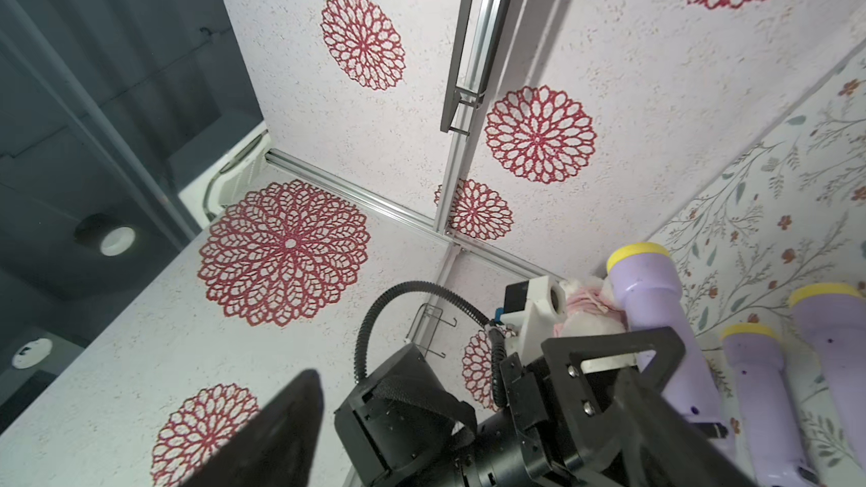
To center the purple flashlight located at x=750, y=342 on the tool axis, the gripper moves 0.266 m to the right and 0.173 m down.
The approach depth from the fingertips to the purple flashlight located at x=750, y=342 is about 0.174 m.
